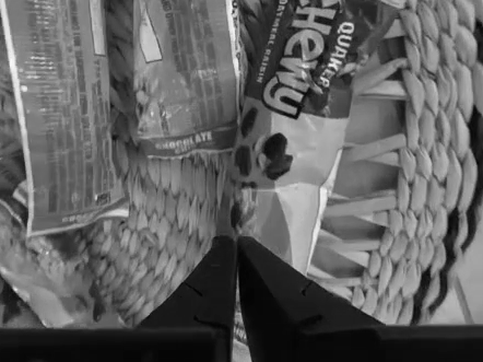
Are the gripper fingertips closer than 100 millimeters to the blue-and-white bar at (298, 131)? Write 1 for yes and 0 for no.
1
